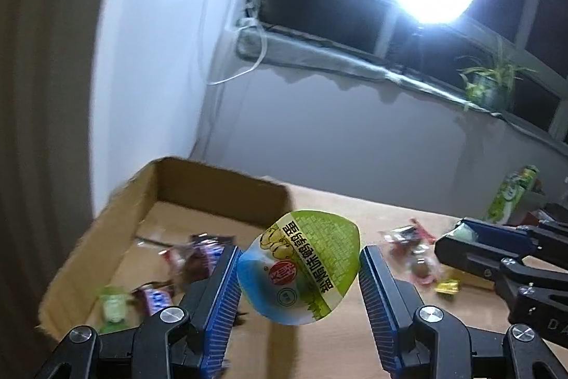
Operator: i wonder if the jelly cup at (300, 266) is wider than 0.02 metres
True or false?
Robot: True
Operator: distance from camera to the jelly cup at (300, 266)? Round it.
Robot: 4 inches
